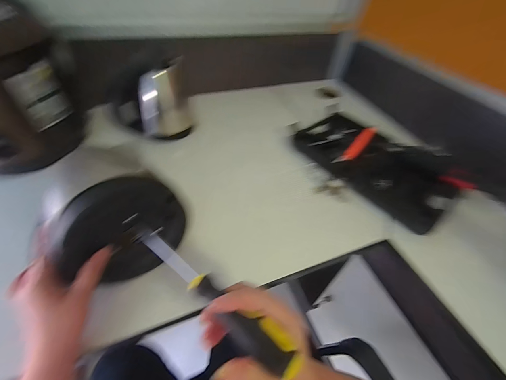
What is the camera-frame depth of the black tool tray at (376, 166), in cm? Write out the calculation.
Edges: (297, 130), (435, 224)
Real span parallel to the image plane: about 37.6 cm
Apparent span = sqrt((435 - 297)^2 + (224 - 130)^2) = 167 px
Focal length: about 230 px
Depth = focal length * real span / apparent span = 230 * 37.6 / 167 = 51.8 cm
